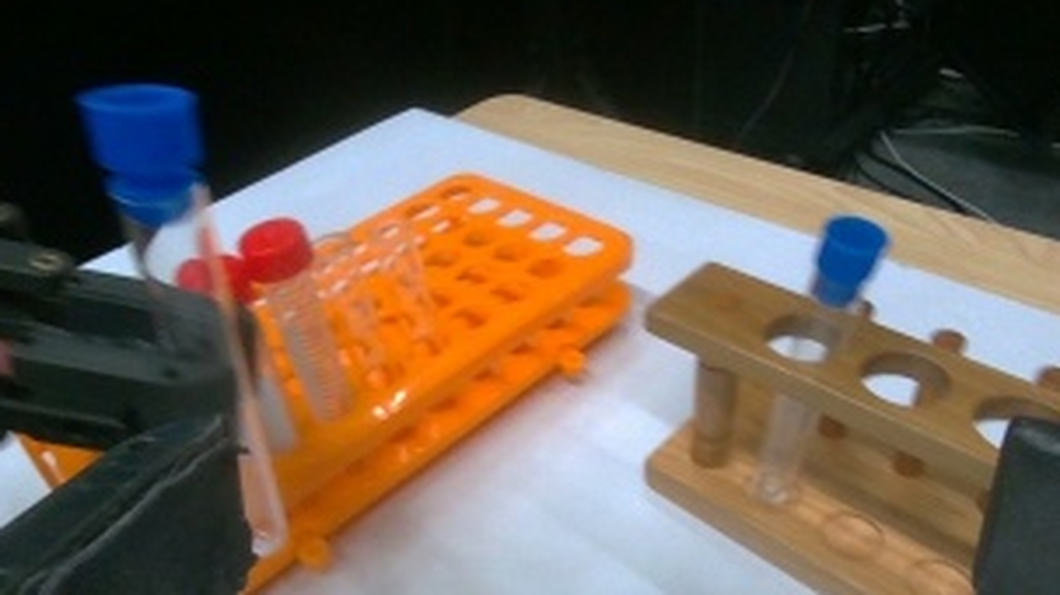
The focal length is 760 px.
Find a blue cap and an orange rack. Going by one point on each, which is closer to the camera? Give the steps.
Blue cap: at (855, 243), depth ~ 18.9 cm
Orange rack: at (523, 260), depth ~ 33.5 cm
Compare the depths: 18.9 < 33.5
Closer: blue cap
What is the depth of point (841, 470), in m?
0.270
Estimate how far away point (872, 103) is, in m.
1.701
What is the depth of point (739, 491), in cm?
27.0
